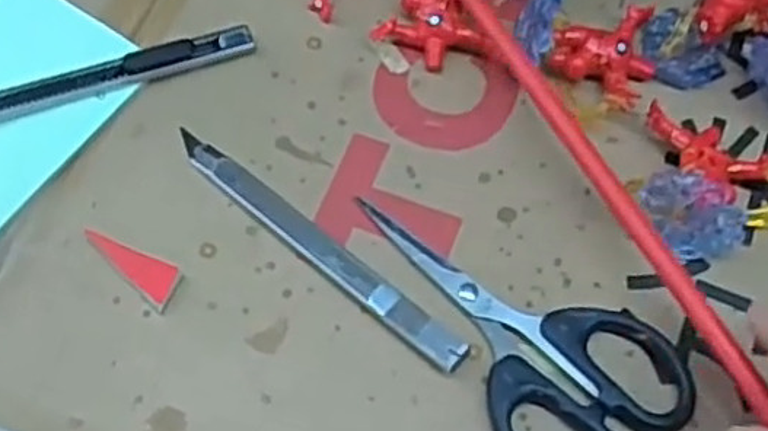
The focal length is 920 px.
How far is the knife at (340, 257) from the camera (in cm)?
32.4
